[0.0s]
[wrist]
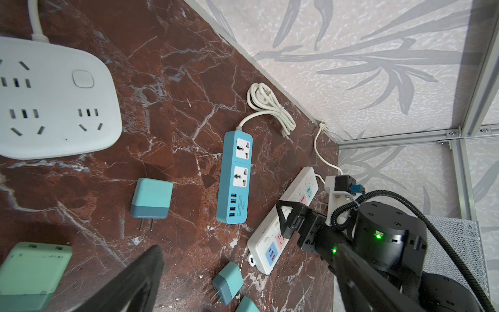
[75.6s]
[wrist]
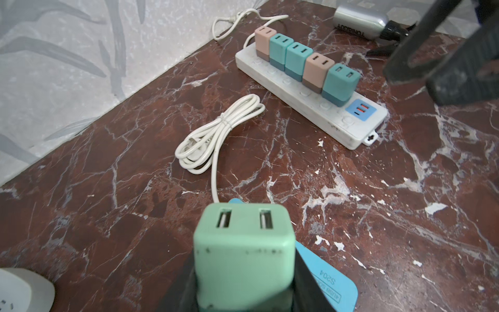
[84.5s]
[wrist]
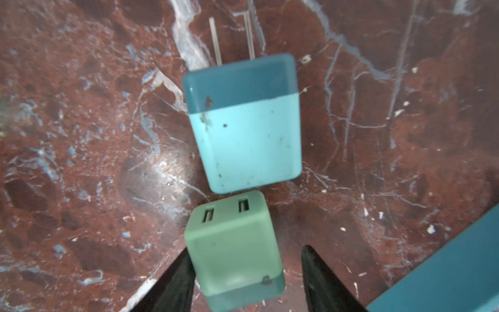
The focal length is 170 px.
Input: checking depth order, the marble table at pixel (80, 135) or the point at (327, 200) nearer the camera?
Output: marble table at pixel (80, 135)
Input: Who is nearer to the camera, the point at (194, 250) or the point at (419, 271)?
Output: point at (194, 250)
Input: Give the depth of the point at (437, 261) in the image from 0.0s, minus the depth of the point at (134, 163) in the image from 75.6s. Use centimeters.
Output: 21.9
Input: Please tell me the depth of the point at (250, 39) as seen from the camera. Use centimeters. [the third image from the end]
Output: 39.7
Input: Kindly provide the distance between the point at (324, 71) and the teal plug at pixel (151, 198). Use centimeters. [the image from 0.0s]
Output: 47.3
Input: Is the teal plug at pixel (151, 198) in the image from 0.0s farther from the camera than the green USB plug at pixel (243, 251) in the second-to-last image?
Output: Yep.
